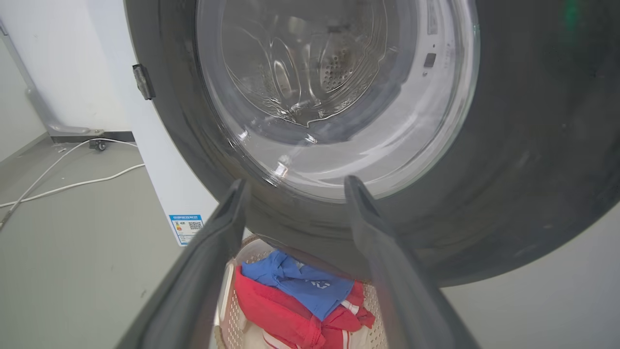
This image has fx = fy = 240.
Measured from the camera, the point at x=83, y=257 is 58.9 cm away.
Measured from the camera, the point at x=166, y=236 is 65.2 cm away.
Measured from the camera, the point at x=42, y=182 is 80.6 cm away.
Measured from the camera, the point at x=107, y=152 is 96.6 cm away.
